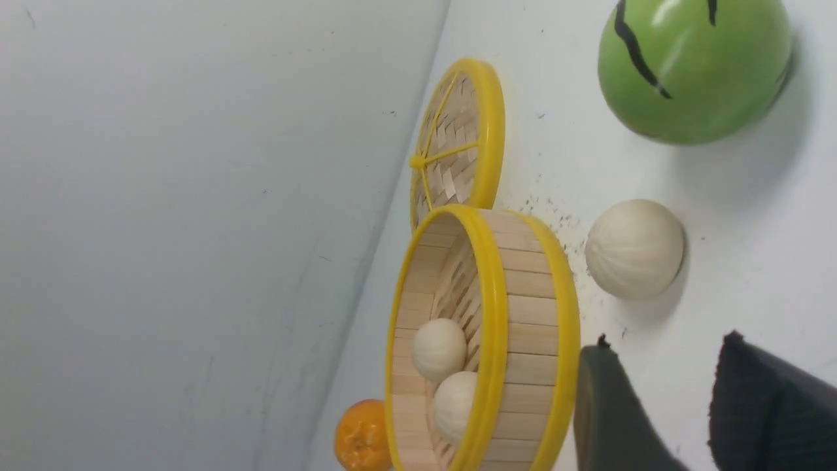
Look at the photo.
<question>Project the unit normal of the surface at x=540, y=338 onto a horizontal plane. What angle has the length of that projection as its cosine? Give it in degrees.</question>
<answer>1</answer>
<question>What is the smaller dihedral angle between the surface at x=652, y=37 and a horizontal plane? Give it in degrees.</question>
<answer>29</answer>
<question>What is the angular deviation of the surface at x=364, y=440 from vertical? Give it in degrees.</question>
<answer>41</answer>
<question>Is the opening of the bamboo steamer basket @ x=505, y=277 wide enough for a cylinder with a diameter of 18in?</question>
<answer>no</answer>
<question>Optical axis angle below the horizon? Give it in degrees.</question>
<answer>18</answer>
